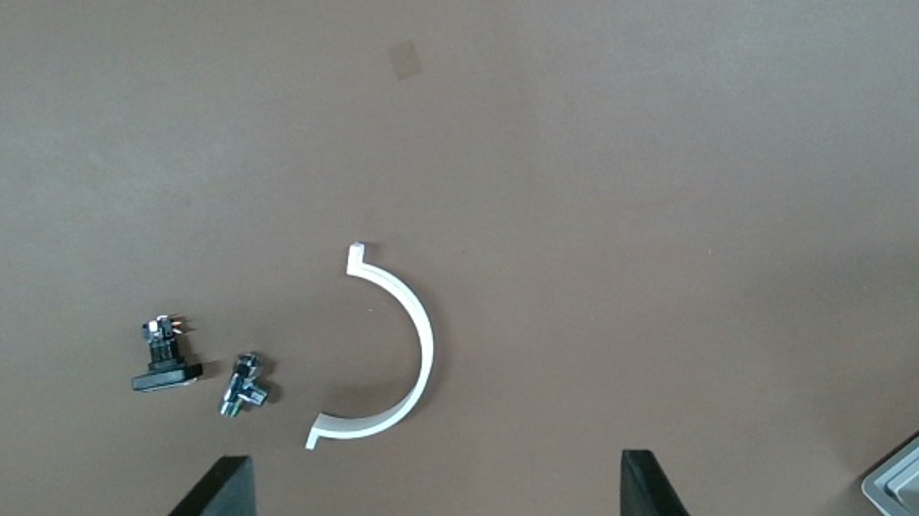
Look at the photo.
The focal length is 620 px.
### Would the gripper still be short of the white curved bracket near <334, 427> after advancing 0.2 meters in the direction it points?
yes

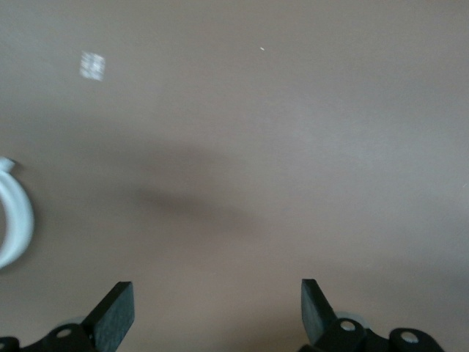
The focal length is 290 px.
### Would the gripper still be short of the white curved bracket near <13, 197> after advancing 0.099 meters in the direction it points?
yes

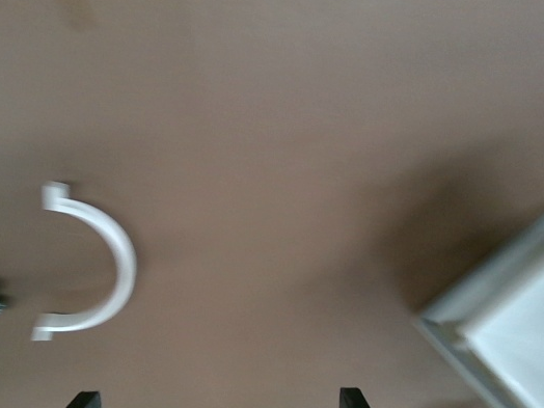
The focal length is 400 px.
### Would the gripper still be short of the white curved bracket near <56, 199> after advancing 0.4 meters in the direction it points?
no

